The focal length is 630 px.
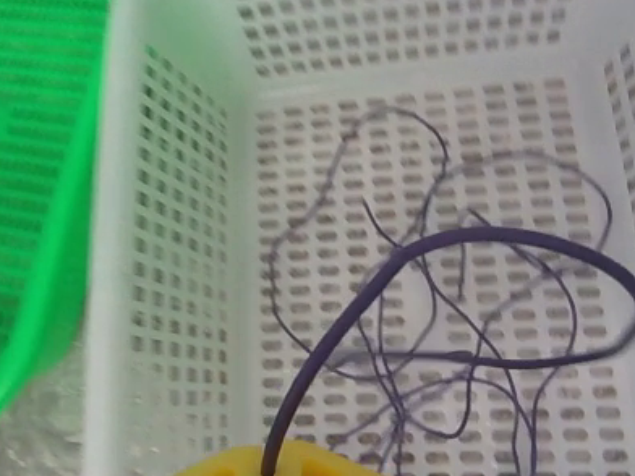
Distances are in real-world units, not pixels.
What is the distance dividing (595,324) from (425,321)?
80 mm

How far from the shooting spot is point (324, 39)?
0.337m

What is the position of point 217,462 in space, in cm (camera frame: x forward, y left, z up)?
(8.3, 1.3, -3.0)

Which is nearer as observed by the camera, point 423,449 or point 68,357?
point 423,449

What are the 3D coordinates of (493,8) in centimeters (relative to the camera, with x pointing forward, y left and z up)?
(32.5, -8.8, 11.5)

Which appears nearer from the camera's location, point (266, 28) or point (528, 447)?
point (528, 447)

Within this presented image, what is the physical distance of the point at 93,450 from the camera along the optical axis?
0.752ft

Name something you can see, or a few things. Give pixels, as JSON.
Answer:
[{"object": "dark purple cable", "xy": [468, 238]}]

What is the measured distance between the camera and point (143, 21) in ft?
0.929

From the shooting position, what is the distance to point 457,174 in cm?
34.5

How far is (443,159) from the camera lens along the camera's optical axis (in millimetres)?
349

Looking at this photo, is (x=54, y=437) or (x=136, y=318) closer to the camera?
(x=136, y=318)

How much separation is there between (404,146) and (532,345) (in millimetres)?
123

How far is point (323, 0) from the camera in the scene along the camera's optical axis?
0.315 metres

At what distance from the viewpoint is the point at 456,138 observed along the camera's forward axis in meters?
0.350

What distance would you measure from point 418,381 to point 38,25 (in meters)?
0.331

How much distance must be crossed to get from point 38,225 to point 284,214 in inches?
5.93

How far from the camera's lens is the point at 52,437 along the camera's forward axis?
1.110ft
